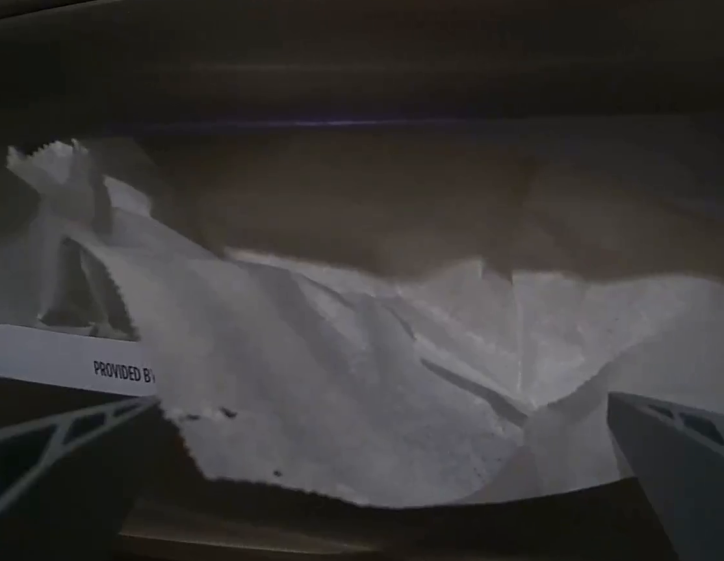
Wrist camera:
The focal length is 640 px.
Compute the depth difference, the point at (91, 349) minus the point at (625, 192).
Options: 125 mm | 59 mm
59 mm
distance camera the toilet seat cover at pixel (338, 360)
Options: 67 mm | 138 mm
138 mm
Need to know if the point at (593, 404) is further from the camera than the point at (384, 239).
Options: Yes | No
No
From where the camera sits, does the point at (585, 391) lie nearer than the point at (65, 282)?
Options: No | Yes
Yes
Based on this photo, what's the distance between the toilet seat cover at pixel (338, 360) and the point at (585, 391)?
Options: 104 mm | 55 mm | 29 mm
55 mm
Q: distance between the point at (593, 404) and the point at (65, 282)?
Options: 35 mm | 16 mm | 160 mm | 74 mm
160 mm
